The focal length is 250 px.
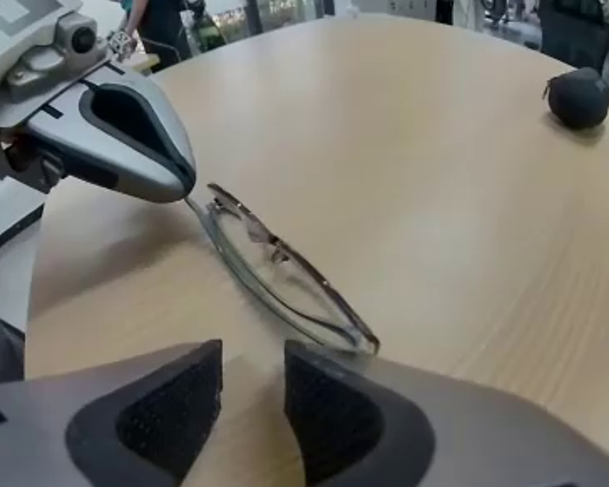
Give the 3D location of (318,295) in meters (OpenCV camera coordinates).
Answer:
(0.008, 0.030, 0.146)

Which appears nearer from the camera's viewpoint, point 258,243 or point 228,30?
point 258,243

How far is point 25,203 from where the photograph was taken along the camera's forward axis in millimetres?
1179

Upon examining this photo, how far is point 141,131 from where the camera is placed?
0.493 ft

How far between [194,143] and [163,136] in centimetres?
11.7

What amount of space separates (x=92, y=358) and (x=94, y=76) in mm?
202

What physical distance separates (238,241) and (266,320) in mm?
61

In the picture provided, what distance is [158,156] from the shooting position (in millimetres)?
136

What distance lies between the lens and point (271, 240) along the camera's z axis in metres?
0.17

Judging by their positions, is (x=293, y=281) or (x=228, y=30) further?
(x=228, y=30)

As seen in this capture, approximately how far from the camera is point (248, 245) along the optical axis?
17.1 cm

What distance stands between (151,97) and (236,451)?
232mm

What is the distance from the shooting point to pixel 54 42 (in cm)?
8.1

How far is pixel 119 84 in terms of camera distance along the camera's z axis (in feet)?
0.42

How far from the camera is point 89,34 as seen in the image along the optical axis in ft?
0.31

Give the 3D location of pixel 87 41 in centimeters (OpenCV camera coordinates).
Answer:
(-13.9, -13.6, 9.7)

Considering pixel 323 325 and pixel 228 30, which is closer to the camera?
pixel 323 325

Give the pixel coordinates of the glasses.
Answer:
(286, 273)
